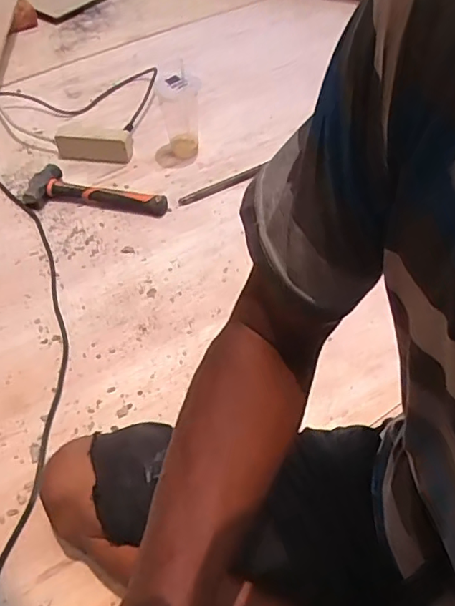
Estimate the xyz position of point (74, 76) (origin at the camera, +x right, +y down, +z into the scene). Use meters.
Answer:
(-0.379, -0.562, 1.324)

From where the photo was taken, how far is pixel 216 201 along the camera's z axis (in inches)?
41.31

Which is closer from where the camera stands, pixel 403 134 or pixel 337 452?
pixel 403 134

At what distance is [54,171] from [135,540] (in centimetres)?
72.7

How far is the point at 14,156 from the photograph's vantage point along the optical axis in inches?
43.65

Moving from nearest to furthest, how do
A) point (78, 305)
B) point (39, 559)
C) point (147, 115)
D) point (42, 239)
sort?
point (39, 559) → point (78, 305) → point (42, 239) → point (147, 115)

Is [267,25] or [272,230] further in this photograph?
[267,25]

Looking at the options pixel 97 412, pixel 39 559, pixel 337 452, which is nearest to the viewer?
pixel 337 452

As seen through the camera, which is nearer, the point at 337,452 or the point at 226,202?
the point at 337,452

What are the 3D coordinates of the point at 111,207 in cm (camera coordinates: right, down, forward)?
(-22.5, -18.7, 103.9)

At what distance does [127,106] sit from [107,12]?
48.9cm

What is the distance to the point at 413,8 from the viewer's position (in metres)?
0.22

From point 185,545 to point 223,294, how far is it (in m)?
0.63

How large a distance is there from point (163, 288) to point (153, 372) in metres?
0.17

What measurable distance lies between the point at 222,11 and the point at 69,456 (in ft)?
4.53

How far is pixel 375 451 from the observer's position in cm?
57.4

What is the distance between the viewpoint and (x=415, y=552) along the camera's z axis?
424 mm

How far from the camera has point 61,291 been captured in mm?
912

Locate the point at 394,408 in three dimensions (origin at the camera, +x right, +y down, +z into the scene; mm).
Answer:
(240, 151, 764)

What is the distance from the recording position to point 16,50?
4.519ft

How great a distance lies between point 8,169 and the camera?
1091 mm

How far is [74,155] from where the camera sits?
109.5 cm

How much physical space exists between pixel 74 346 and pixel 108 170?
0.43 metres
